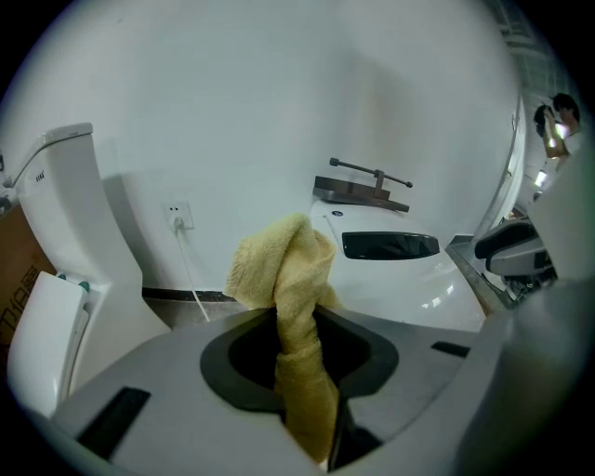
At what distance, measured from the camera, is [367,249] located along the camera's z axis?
211mm

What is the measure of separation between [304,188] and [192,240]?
387 mm

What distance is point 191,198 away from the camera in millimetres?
322

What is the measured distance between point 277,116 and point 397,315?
0.434m

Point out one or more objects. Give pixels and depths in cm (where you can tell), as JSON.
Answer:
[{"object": "socket", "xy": [174, 213], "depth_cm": 32.8}, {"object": "lid", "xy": [408, 284], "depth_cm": 18.4}, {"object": "cloth", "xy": [287, 270]}, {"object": "metal bracket", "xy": [365, 188], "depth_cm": 40.1}]

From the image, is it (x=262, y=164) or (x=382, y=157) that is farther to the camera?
(x=382, y=157)

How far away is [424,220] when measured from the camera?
0.579 meters

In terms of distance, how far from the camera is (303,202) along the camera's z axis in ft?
1.315

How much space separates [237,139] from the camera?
27.3 centimetres

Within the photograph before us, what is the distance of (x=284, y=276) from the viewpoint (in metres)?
0.081

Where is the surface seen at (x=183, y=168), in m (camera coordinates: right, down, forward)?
(-0.285, -0.174, 0.274)

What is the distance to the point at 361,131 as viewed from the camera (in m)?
0.311

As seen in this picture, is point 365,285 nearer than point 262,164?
Yes

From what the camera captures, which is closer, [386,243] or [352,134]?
[386,243]

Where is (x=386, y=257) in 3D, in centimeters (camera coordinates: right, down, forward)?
(14.9, 3.4, 21.3)

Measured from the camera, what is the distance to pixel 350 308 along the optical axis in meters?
0.151

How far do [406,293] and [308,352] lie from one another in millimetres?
182

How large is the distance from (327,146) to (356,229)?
243 mm
